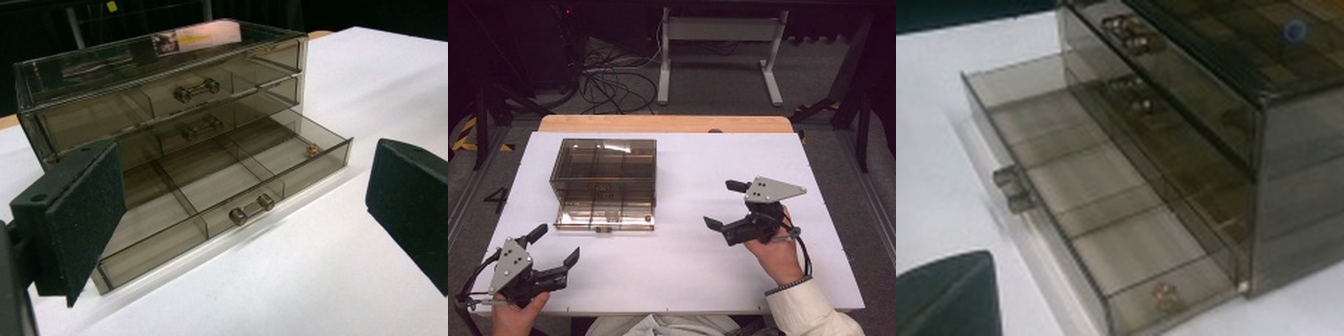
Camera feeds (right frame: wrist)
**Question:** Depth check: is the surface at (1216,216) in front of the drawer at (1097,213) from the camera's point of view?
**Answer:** Yes

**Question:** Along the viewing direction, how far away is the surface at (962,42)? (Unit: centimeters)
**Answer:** 55.2

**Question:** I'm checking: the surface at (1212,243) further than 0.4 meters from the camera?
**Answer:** No

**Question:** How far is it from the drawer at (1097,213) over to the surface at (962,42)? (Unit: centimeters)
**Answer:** 25.7

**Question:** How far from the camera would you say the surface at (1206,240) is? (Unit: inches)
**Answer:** 12.6

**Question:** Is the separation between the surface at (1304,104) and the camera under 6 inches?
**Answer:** No

